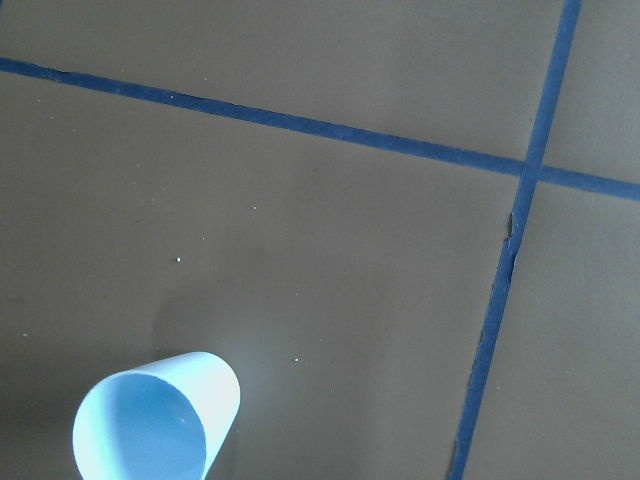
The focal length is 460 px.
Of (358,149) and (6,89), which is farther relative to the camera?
(6,89)

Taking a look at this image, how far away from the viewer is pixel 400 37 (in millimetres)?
300

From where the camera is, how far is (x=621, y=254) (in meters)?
0.282

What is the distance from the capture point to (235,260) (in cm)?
31.8

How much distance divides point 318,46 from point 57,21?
0.195 meters

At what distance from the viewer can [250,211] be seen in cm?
31.6

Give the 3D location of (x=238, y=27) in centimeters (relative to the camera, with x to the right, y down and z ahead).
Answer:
(-5.7, -14.4, 31.6)

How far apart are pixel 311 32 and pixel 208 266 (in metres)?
0.173

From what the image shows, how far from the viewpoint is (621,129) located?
0.282 meters

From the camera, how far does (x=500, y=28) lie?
0.956 feet

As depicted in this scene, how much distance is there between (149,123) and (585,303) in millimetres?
312

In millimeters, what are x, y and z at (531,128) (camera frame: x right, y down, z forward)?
(132, -69, 289)

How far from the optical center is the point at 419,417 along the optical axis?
0.301 m

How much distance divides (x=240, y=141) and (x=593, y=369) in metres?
0.270

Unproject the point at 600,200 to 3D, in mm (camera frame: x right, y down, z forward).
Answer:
(172, -23, 284)

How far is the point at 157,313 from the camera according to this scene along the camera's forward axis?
1.072ft

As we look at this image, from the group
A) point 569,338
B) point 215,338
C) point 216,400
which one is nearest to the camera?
point 216,400

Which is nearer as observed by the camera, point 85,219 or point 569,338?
point 569,338

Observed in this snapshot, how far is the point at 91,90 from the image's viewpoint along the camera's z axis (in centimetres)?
33.2

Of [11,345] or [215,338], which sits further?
[11,345]

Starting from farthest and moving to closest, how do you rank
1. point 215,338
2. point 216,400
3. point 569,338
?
point 215,338 > point 569,338 > point 216,400

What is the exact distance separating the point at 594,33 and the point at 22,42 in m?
0.394

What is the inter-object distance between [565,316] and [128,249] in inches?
11.62
